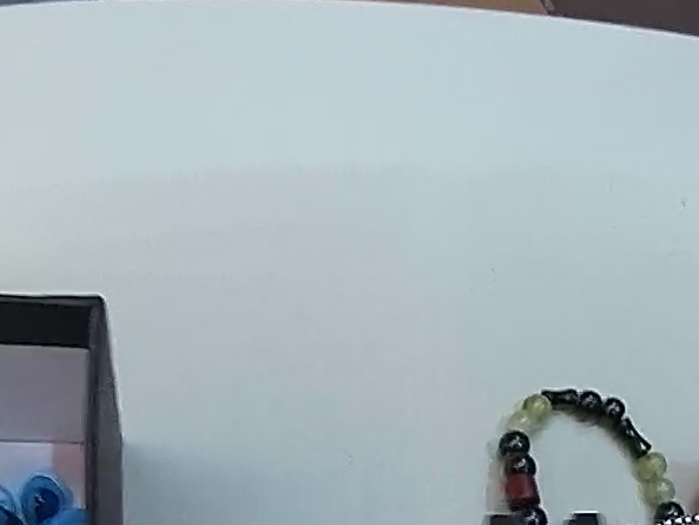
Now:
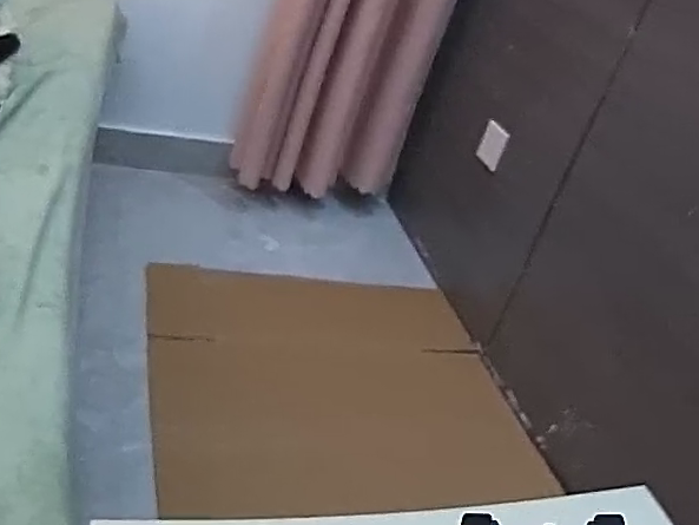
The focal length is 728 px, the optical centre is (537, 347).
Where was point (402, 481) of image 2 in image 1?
hidden
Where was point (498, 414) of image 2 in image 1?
hidden
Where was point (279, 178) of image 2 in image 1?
out of view
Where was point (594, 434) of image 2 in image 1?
hidden
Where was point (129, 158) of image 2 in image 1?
out of view
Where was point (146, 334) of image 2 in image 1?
out of view
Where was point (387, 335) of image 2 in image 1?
out of view
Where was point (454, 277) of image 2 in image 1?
out of view
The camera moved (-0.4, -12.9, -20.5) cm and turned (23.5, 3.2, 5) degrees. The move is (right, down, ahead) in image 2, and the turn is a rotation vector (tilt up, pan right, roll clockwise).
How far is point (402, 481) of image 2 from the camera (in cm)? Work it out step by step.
Match in image 1: hidden, so can't triangulate
Depth ≈ 113.5 cm
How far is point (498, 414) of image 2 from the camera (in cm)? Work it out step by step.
Match in image 1: hidden, so can't triangulate
Depth ≈ 138.4 cm
